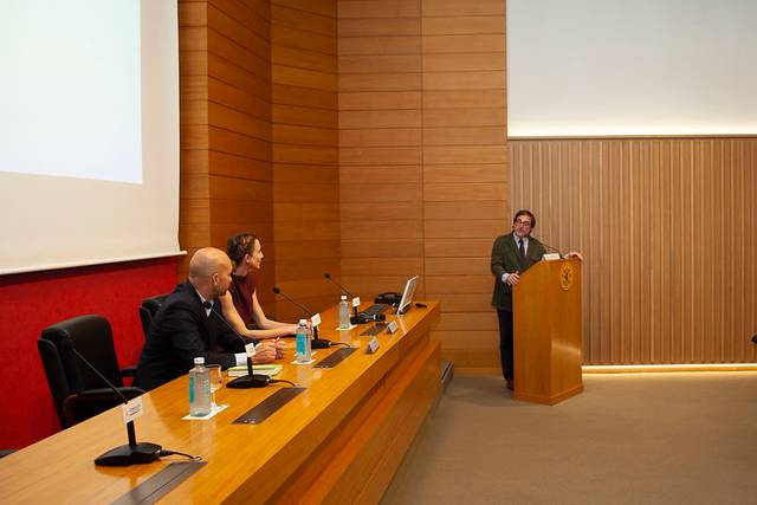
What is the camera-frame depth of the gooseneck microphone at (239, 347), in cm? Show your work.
Edges: (207, 317), (269, 384)
True span parallel to the image plane ≈ 35.5 cm
Apparent span = sqrt((269 - 207)^2 + (384 - 317)^2) = 91 px
Focal length ≈ 780 px
Depth = focal length * true span / apparent span = 780 * 35.5 / 91 = 304.3 cm
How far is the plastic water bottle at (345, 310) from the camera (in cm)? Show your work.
Edges: (344, 295), (345, 330)
True span parallel to the image plane ≈ 21.1 cm
Apparent span = sqrt((345 - 344)^2 + (330 - 295)^2) = 35 px
Depth = focal length * true span / apparent span = 780 * 21.1 / 35 = 470.2 cm
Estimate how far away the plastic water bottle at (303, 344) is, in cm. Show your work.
Edges: (303, 319), (303, 364)
True span parallel to the image plane ≈ 20.5 cm
Apparent span = 364 - 319 = 45 px
Depth = focal length * true span / apparent span = 780 * 20.5 / 45 = 355.3 cm
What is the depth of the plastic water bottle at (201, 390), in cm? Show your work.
Edges: (198, 357), (200, 417)
True span parallel to the image plane ≈ 19.9 cm
Apparent span = sqrt((200 - 198)^2 + (417 - 357)^2) = 60 px
Depth = focal length * true span / apparent span = 780 * 19.9 / 60 = 258.7 cm
